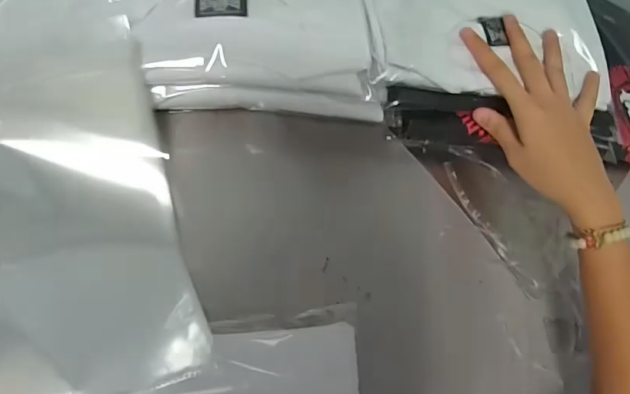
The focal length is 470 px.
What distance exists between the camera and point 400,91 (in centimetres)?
37.6

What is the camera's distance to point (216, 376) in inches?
11.93

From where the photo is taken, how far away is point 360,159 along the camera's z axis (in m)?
0.404

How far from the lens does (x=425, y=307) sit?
0.372 m

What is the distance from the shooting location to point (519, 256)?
0.406 meters

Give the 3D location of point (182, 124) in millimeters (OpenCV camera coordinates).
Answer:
(-107, -63, 383)

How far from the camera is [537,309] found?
0.392 m

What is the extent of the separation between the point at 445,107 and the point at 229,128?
17.9cm

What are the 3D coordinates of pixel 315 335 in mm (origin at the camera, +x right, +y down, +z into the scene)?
(1, 100, 332)

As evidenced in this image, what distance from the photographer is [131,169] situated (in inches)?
12.96

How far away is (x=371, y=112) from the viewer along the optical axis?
1.214 ft

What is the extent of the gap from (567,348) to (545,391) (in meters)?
0.047

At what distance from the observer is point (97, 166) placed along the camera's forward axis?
318 millimetres

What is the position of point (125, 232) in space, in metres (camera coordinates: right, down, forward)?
(-0.134, 0.021, 0.318)
